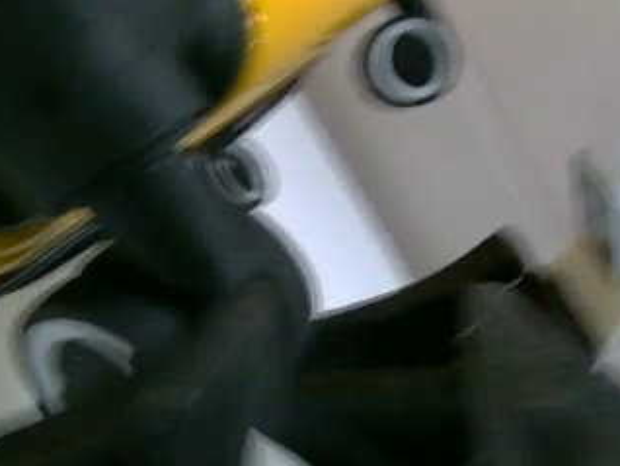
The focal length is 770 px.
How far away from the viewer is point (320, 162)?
0.731 meters

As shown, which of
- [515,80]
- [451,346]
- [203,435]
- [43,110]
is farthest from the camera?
[515,80]

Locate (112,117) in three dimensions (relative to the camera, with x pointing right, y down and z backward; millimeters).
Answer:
(-33, -20, -133)

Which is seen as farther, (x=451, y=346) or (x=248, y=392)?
(x=451, y=346)

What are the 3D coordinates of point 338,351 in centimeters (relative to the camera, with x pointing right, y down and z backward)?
(1.1, 4.5, -29.0)

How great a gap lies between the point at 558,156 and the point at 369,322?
47.5cm

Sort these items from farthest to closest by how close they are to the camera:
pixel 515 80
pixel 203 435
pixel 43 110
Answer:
pixel 515 80 → pixel 43 110 → pixel 203 435

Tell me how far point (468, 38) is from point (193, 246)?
630mm

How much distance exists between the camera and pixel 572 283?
0.277 metres

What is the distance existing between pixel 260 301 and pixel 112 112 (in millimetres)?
41

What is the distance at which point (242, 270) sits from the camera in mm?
149

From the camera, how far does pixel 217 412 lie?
0.304 ft

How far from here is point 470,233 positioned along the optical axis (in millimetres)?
762

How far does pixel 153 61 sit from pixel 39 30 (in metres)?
0.019

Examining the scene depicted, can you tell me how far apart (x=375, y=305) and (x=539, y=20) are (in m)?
0.482

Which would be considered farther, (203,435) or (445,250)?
(445,250)

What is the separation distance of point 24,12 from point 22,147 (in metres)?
0.023

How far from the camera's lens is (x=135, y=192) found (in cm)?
14.2

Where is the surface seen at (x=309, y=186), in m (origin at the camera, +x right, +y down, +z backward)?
(0.000, -0.042, -0.684)

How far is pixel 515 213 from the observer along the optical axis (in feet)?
2.419

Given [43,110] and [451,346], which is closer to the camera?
[43,110]

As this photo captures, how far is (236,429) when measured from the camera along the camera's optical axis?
0.335ft

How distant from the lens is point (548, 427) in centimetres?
7.5
